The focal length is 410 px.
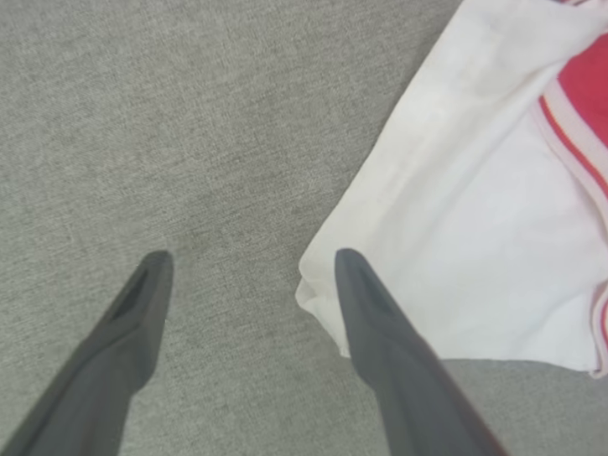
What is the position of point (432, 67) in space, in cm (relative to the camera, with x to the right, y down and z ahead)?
(4.7, -5.9, 15.6)

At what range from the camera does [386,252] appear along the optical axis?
162mm

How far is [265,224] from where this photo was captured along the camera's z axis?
16.5 cm

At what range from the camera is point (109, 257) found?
163 mm

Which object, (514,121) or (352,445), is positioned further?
(352,445)

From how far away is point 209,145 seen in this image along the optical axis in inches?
6.48

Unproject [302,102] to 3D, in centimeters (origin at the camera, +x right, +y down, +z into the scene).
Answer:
(-0.1, -5.0, 16.6)

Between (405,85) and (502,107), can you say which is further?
(405,85)

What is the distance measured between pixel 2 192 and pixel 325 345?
150 mm

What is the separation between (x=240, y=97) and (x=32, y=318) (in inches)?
4.97

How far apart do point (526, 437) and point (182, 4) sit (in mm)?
234

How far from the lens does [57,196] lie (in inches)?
6.38

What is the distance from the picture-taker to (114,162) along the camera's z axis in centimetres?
16.3

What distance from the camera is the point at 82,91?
16.4cm

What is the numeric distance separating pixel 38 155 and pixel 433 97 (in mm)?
160

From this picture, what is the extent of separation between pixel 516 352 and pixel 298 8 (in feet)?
0.542

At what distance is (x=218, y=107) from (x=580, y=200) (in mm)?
145

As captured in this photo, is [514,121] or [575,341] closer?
[514,121]

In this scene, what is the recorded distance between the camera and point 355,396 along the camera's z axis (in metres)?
0.171

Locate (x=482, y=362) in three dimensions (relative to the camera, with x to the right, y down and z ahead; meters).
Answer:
(0.074, 0.056, 0.175)

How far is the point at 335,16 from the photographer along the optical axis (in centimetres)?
16.8
